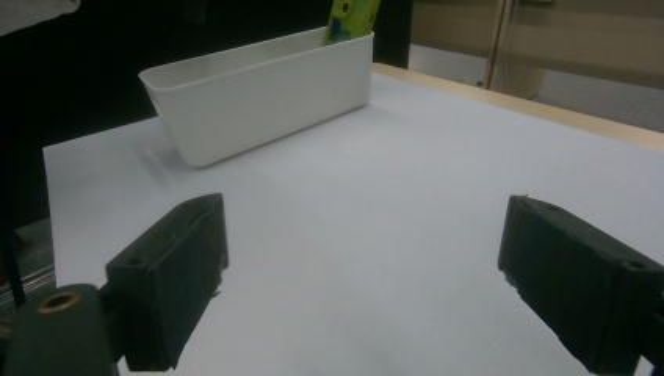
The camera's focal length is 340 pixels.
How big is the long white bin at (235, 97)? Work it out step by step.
True size ~ 25.7 cm
Edge pixels: (162, 121), (370, 69)
Size in the image = sqrt((370 - 162)**2 + (121 - 69)**2) = 214 px
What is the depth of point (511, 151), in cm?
35.8
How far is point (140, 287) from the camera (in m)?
0.060
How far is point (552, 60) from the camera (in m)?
1.487
